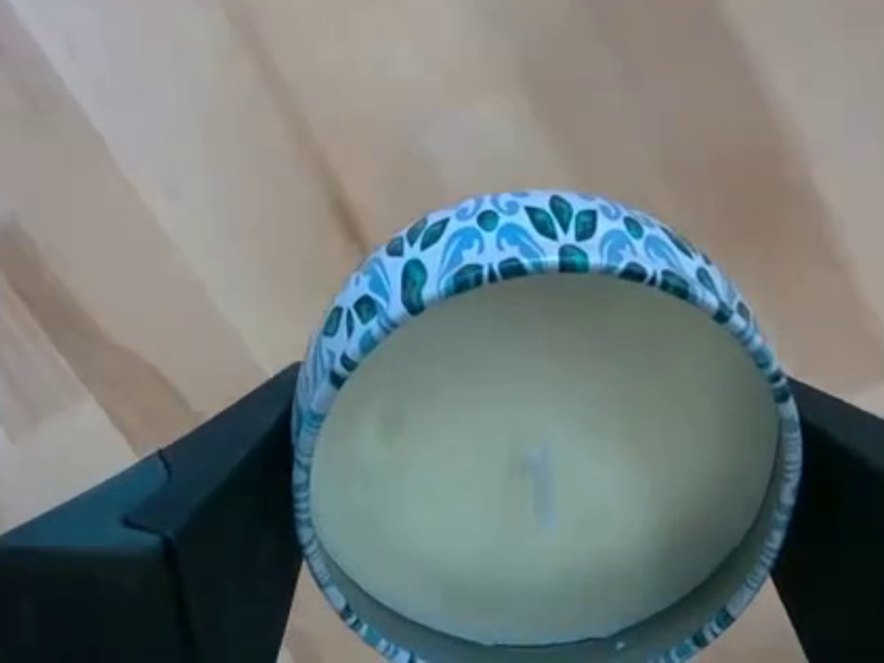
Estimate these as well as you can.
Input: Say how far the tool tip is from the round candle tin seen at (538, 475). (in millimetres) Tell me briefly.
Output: approx 24 millimeters
